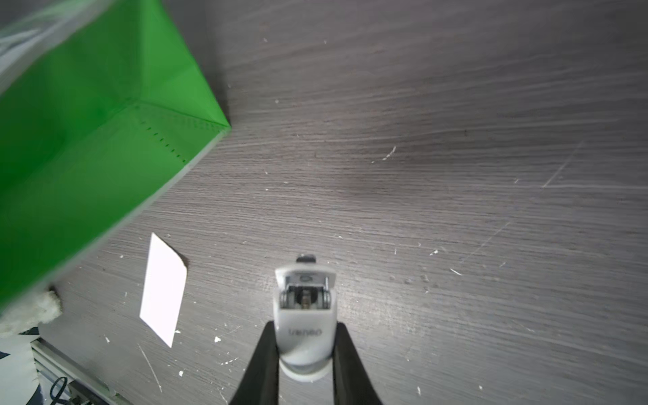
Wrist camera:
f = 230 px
Q: Estimate how far from the lens the white stapler seen at <304, 307> is.
A: 3.1 inches
Q: Estimate how far from the lens pixel <190, 390> is.
A: 12.4 inches
Q: Estimate how far from the lens pixel <496, 154> is.
A: 5.4 inches
Q: Estimate how far from the lens pixel <292, 170> is.
A: 7.7 inches
Q: Estimate how far from the lens pixel <401, 353> is.
A: 7.2 inches
